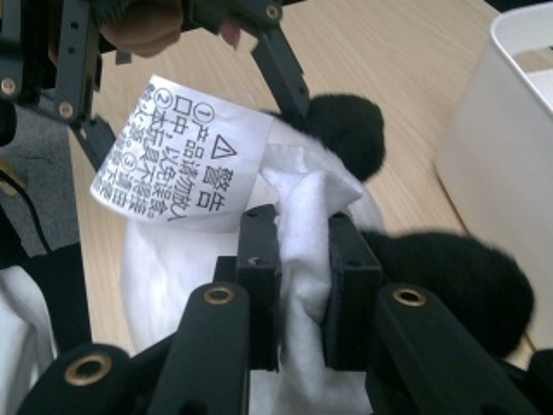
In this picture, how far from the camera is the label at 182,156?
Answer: 12.4 centimetres
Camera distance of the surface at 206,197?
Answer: 10.8 centimetres
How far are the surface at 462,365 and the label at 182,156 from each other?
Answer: 9.9 centimetres
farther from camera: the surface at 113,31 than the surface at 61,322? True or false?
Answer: False
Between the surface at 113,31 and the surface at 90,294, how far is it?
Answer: 23.4 centimetres
